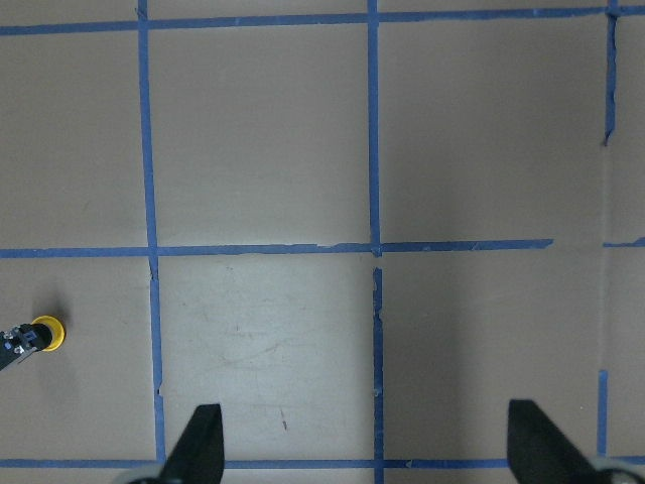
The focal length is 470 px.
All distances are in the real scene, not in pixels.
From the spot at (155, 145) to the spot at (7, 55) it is 19 centimeters.
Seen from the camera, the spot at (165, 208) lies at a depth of 50 centimeters.
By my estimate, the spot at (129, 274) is 51 centimeters from the camera.
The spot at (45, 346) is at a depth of 49 centimeters.
